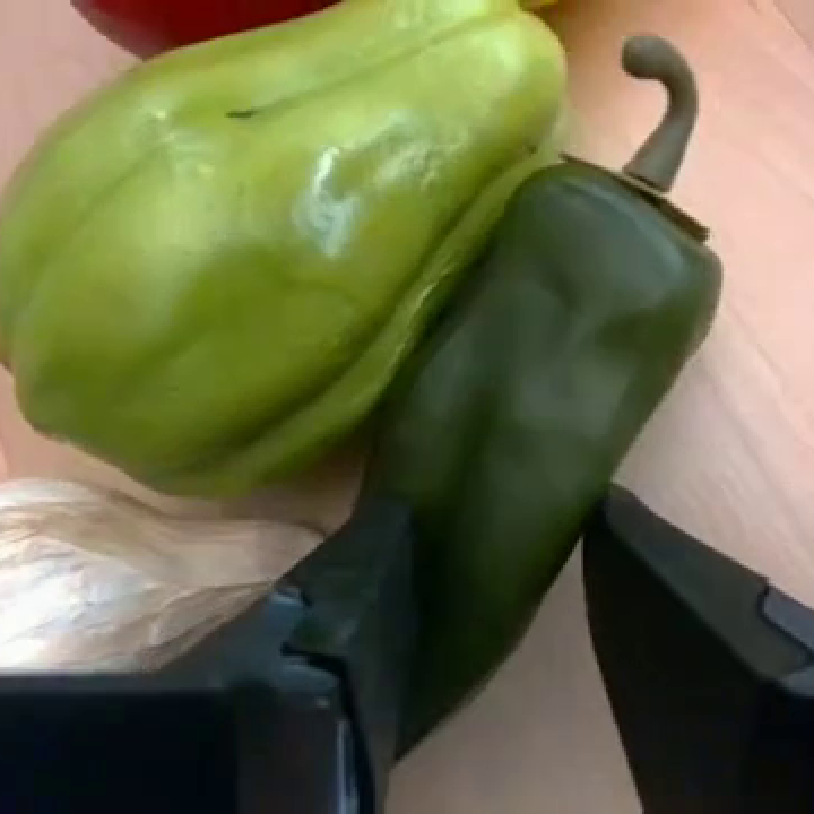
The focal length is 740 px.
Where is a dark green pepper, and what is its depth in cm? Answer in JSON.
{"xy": [539, 374], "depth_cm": 9.6}
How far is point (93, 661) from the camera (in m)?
0.114
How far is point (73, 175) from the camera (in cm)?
10.2
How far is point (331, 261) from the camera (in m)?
0.099
